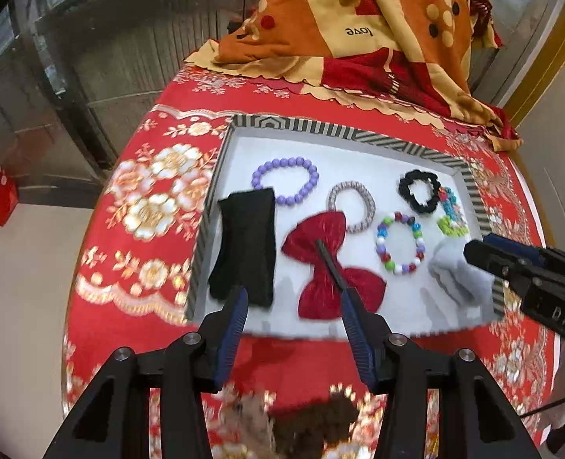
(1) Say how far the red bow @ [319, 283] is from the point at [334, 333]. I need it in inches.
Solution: The distance is about 1.9 in.
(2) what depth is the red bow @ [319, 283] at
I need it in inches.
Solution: The red bow @ [319, 283] sits about 8.1 in away.
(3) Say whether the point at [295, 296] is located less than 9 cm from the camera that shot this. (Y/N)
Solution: N
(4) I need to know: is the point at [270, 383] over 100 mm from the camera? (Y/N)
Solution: Y
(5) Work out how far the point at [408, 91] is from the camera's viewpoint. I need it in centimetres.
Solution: That's 36.3 cm.
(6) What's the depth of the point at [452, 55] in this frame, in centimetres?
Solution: 33.1 cm.
